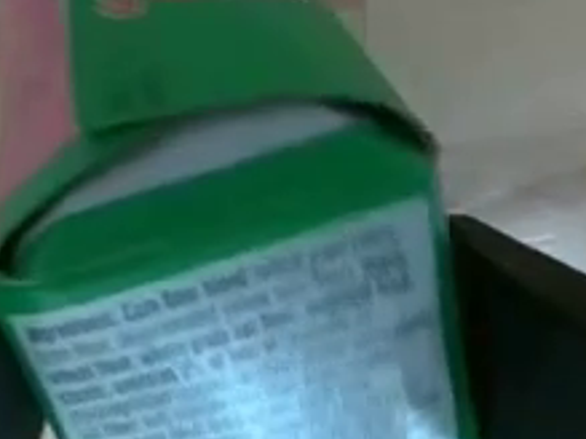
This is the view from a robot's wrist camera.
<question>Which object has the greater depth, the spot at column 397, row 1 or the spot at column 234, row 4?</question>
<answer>the spot at column 397, row 1</answer>
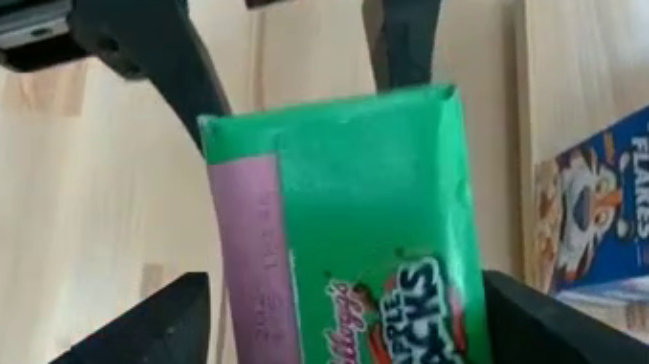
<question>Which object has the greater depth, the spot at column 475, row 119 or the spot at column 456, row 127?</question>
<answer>the spot at column 475, row 119</answer>
